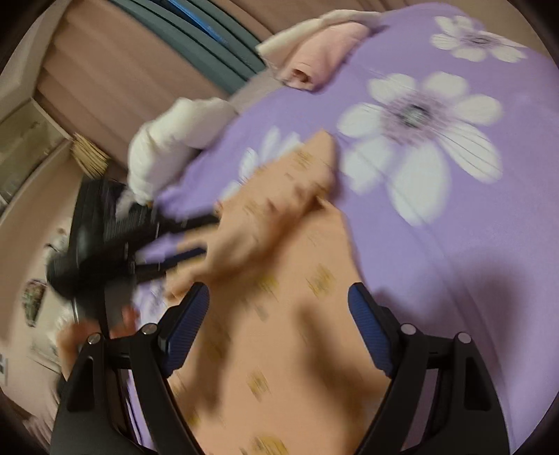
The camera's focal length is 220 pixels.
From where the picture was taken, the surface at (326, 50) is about 29.3 cm away.
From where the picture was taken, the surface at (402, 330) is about 6.8 cm away.
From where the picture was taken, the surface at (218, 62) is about 89.0 cm away.
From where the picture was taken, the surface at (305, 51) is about 30.3 cm away.
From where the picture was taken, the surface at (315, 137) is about 28.2 cm away.
